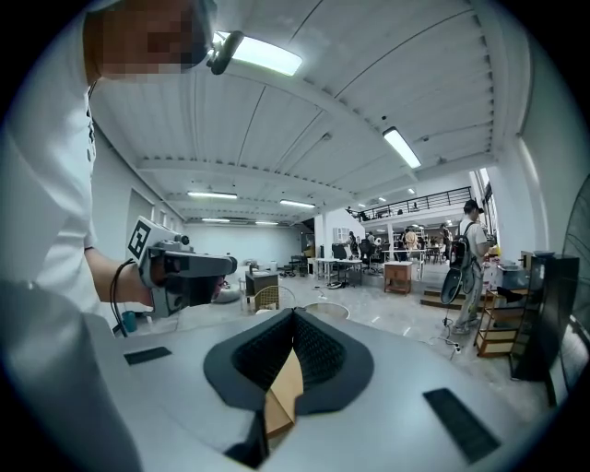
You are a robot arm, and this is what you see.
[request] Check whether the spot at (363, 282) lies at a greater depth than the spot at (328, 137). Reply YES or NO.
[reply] YES
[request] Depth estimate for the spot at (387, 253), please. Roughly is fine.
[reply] Close to 3.9 metres.
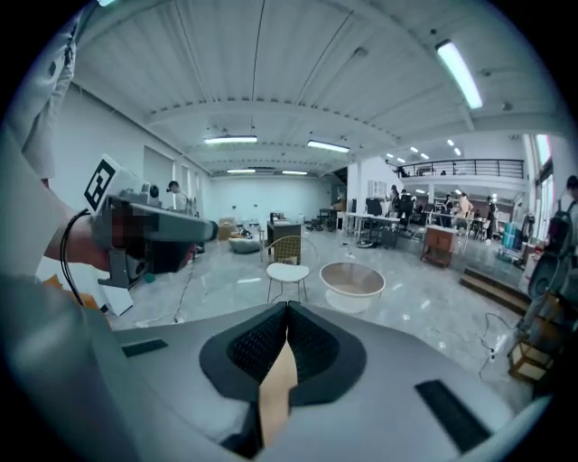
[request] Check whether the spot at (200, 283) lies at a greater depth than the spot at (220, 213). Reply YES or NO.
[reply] NO
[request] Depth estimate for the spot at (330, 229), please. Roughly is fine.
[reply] Close to 5.4 metres.
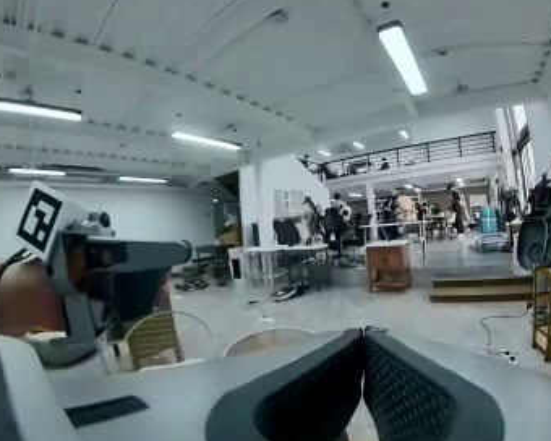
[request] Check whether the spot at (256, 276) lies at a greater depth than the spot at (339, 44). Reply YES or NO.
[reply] YES
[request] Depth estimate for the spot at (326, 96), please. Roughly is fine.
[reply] Close to 3.1 metres.
